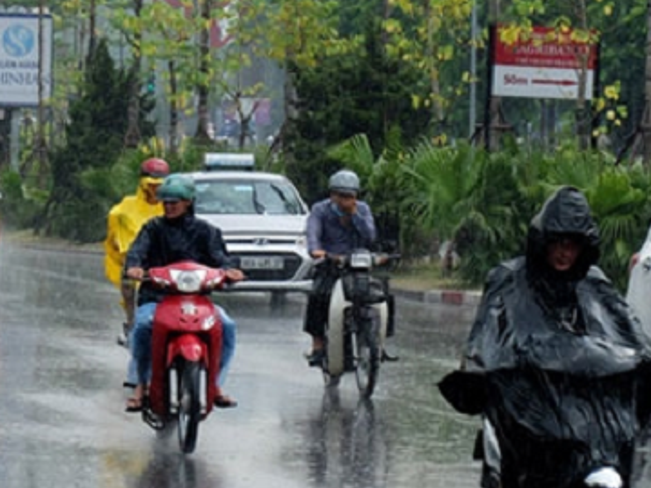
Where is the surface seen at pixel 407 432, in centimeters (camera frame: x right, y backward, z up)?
(52, -1688, -121)

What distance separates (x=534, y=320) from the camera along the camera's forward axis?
31.1 ft

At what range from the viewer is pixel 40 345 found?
78.2 feet

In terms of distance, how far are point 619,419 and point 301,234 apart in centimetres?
2244

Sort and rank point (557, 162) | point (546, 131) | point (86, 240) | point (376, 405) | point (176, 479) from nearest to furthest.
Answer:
point (176, 479), point (376, 405), point (557, 162), point (86, 240), point (546, 131)

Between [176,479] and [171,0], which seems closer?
[176,479]

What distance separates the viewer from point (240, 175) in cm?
3374

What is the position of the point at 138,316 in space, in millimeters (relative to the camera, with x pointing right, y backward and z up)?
(-1146, -16243, -445)

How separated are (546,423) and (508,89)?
3118 centimetres

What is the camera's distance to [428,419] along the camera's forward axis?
58.2 feet

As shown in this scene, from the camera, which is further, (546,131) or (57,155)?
(546,131)

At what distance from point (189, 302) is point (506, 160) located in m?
18.3

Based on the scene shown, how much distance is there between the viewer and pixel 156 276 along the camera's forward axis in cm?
1563

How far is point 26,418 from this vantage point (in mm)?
17188

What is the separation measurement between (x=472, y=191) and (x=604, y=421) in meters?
24.4

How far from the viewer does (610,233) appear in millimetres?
29442

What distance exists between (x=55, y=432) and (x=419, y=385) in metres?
4.92

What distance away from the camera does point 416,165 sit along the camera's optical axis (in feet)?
113

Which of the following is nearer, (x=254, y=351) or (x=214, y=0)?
(x=254, y=351)

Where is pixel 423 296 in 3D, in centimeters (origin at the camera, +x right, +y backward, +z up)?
(128, -3457, -69)

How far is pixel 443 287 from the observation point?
35531mm

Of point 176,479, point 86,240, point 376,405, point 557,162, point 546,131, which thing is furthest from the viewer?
point 546,131

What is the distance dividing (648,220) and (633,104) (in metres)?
43.9
